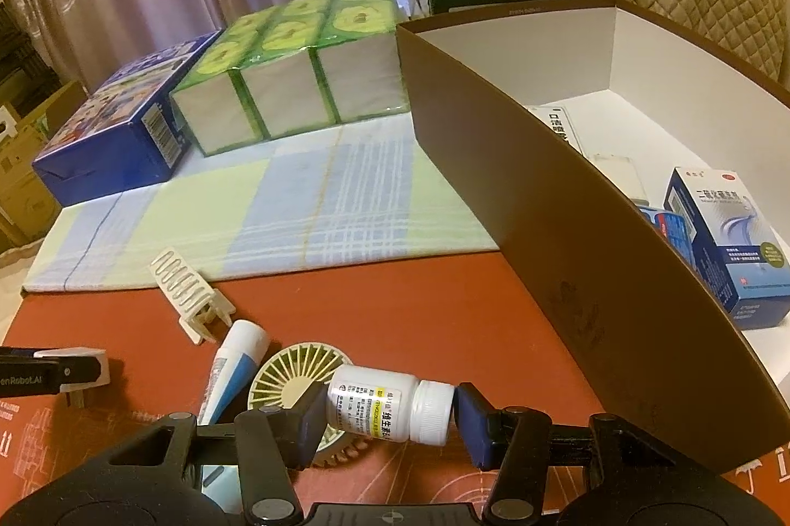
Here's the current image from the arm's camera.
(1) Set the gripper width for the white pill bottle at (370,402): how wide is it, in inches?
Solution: 0.9 in
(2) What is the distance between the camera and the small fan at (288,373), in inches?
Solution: 8.2 in
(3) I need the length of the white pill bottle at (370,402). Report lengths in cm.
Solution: 4.1 cm
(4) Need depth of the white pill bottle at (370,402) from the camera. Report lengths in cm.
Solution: 13.1 cm
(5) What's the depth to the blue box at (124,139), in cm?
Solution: 35.3 cm
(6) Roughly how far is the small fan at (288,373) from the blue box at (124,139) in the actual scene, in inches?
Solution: 13.7 in
